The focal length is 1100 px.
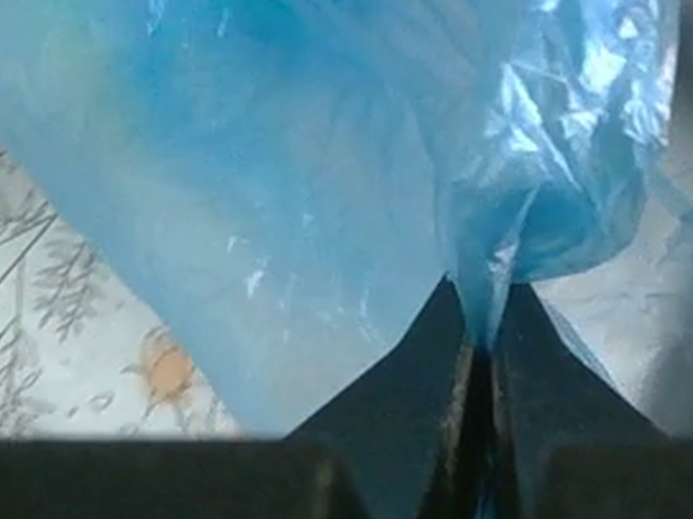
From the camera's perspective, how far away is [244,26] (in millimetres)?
164

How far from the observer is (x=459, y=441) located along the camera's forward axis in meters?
0.087

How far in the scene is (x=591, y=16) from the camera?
11.4 cm

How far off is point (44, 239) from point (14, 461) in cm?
28.8

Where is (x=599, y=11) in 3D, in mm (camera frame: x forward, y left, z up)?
(114, -27, 27)

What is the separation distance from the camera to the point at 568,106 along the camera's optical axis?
4.48 inches

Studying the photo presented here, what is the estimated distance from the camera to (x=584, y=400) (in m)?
0.094

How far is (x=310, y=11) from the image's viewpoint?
0.523ft

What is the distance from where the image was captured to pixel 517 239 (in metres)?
0.116

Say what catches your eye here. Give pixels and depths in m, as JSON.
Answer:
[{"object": "blue bag", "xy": [285, 19], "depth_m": 0.161}]

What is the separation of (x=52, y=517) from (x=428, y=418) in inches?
2.32

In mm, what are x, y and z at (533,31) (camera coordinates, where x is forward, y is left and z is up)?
(113, -20, 24)

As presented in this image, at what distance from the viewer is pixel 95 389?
316 millimetres

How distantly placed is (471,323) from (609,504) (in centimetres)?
8.5
